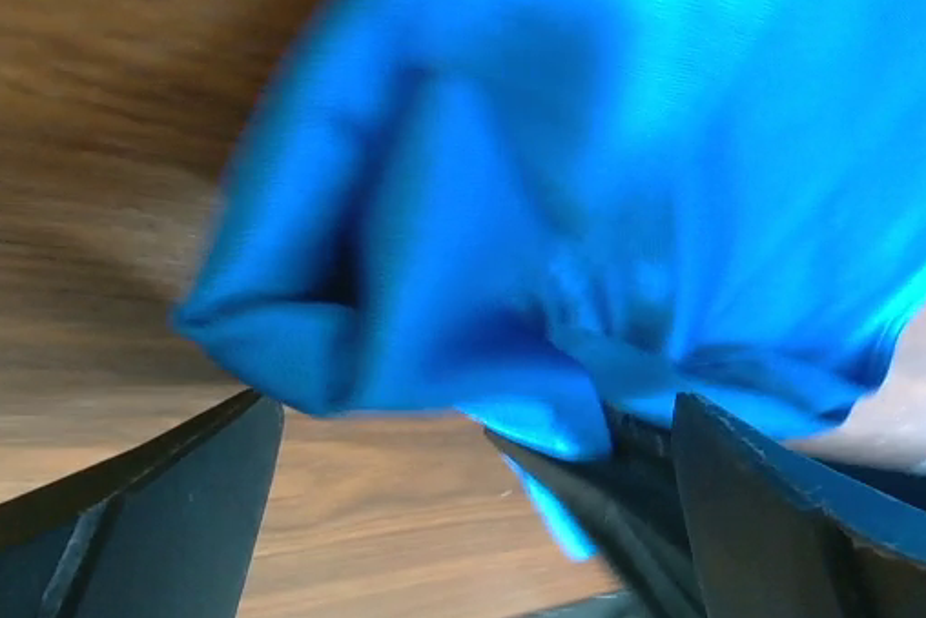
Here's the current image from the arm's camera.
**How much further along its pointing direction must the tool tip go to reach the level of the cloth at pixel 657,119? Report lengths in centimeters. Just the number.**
3.7

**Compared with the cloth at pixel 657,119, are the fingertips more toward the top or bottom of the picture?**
bottom

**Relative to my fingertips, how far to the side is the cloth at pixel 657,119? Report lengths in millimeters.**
right by 37

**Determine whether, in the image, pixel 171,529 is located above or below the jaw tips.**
below

